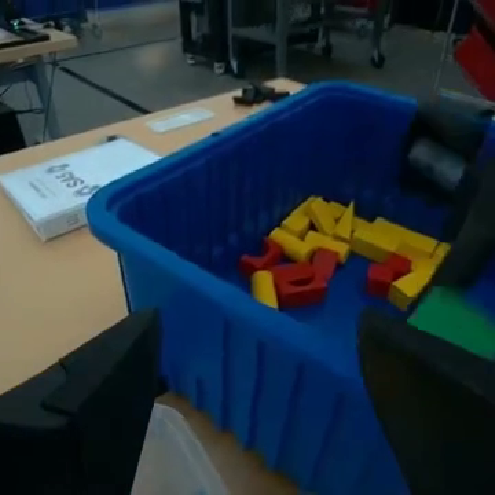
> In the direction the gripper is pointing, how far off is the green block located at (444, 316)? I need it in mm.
57 mm.
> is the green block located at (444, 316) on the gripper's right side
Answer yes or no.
Yes.
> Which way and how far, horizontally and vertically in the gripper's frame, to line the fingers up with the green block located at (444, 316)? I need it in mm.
76 mm to the right, then 28 mm down.
